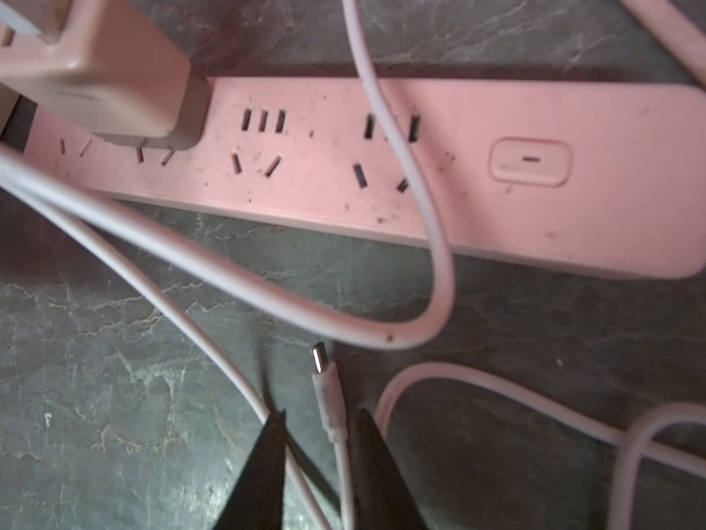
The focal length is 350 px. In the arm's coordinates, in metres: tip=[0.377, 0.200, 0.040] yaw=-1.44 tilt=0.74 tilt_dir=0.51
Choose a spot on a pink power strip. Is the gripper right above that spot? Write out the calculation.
Pink power strip: pixel (522, 201)
Spot straight below the gripper: (339, 412)
Error right in the picture ≈ 0.056 m
Error up in the picture ≈ 0.056 m
Picture right, in the arm's axes = (cos(yaw), sin(yaw)) = (cos(-1.44), sin(-1.44)) = (0.130, -0.991)
Picture up, in the arm's axes = (-sin(yaw), cos(yaw)) = (0.991, 0.130)
Move = error right * picture right + error up * picture up = 0.056 * (0.130, -0.991) + 0.056 * (0.991, 0.130) = (0.063, -0.048) m
Goal = tip + move = (0.377, 0.200) + (0.063, -0.048) = (0.440, 0.152) m
Distance to move = sqrt(0.063^2 + (-0.048)^2) = 0.079 m
Lined up (within 0.02 m)? 0.079 >= 0.02, so no
